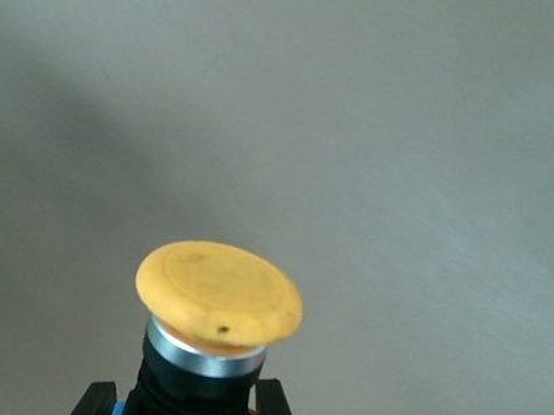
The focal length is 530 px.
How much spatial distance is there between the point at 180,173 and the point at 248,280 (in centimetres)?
29.1

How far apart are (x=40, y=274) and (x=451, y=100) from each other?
0.349 meters

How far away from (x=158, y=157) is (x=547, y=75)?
0.289 m

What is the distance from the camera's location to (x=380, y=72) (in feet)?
1.306

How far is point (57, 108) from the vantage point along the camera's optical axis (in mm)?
410

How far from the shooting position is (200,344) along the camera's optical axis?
0.116 meters

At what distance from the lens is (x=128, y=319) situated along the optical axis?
1.372ft

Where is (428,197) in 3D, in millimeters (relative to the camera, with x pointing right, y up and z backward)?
(110, 7, -402)

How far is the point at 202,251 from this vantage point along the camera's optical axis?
137mm

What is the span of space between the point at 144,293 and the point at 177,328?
13mm

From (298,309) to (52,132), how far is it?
13.73 inches

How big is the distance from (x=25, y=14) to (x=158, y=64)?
120 millimetres

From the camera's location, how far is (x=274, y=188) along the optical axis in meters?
0.407

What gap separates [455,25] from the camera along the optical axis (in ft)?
1.292

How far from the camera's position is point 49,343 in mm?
423

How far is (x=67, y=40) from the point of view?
406mm

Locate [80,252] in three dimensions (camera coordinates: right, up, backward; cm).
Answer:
(-16.0, -3.7, -41.7)

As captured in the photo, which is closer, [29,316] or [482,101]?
[482,101]

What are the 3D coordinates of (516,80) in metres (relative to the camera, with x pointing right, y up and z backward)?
(0.169, 0.090, -0.395)
